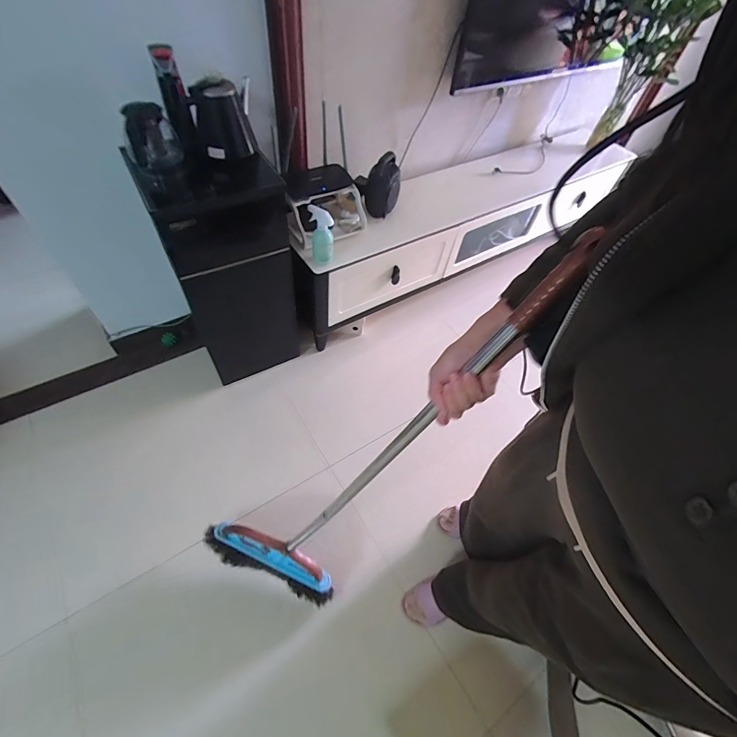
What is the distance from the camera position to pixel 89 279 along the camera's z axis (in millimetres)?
1203

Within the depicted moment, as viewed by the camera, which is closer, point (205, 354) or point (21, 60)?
point (21, 60)

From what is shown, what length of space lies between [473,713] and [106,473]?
4.105 ft

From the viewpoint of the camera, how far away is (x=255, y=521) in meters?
1.134

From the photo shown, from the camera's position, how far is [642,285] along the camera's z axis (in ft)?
0.619

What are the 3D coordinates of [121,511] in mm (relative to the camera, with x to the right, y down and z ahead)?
(-778, 451, 1168)

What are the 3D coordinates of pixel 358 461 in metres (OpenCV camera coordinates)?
(-0.034, 0.316, 1.264)

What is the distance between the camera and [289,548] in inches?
35.13

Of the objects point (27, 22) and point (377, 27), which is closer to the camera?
point (27, 22)

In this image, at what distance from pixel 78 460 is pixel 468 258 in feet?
5.480

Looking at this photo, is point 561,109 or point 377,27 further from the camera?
point 561,109

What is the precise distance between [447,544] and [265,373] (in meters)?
0.894

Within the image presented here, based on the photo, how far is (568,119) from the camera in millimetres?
1996

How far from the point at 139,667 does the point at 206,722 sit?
0.203m

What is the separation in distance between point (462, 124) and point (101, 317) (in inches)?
64.15

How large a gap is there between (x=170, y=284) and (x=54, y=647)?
107.1 centimetres

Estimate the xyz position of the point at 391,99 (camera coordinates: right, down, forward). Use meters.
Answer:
(0.081, -0.958, 1.321)

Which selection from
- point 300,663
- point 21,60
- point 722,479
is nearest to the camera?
point 722,479

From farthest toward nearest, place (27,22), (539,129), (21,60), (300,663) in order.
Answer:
(539,129)
(300,663)
(21,60)
(27,22)

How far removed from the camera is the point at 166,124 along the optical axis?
0.881m

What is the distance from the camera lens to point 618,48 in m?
1.752

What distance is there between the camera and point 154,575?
1.003 metres

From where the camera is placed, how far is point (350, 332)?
5.233 feet
